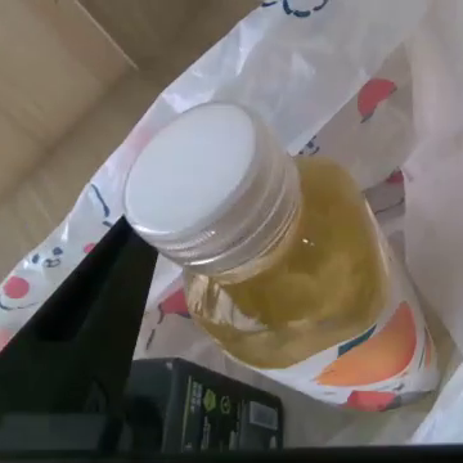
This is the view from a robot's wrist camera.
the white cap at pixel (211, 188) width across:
0.038 metres
